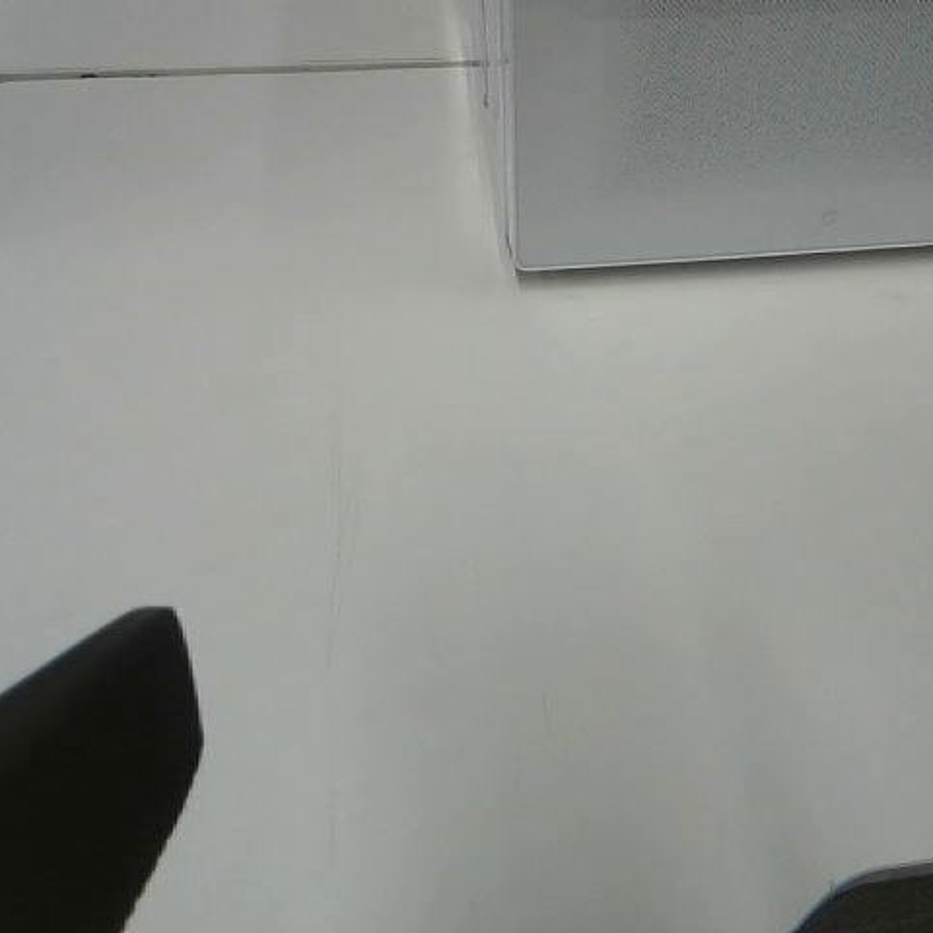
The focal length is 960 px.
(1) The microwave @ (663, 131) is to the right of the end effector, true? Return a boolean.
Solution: True
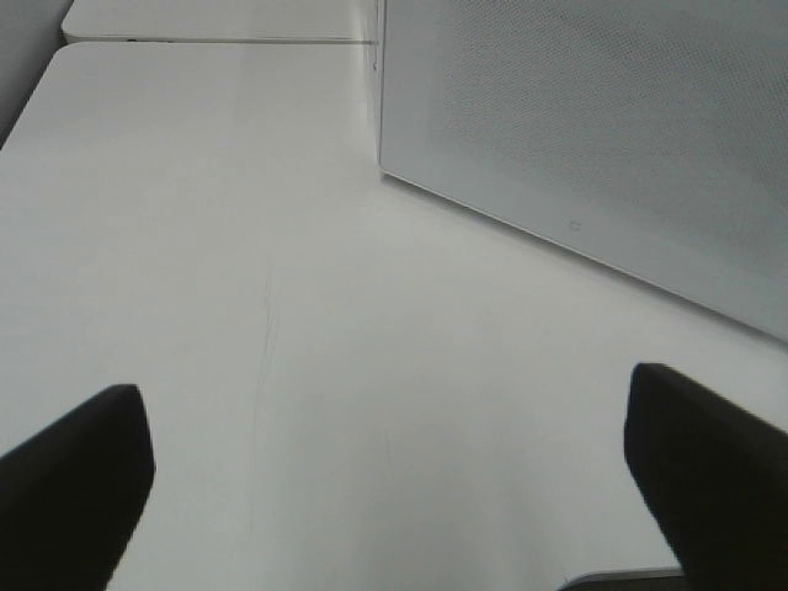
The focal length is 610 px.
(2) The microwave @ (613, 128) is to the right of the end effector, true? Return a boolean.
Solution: True
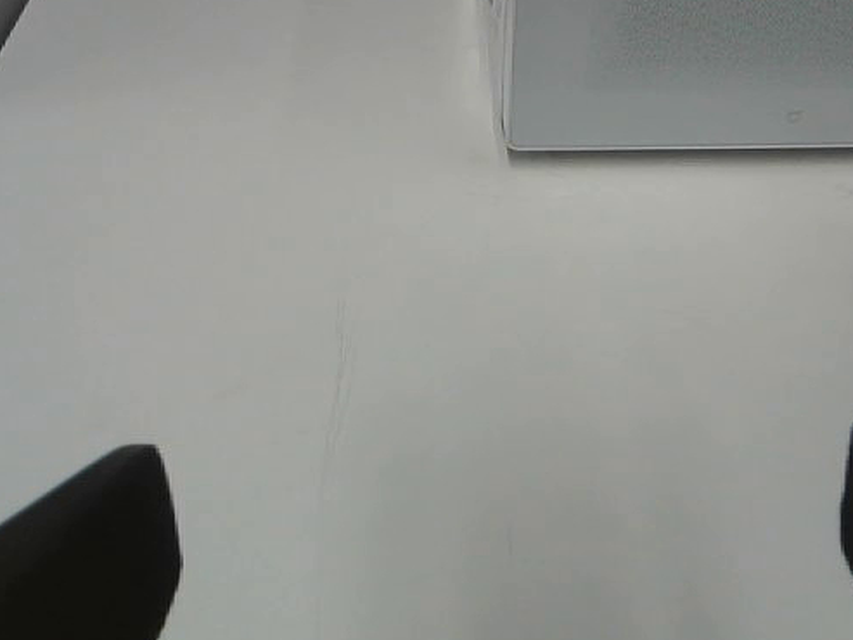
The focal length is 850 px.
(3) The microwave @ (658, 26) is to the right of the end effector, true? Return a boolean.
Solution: True
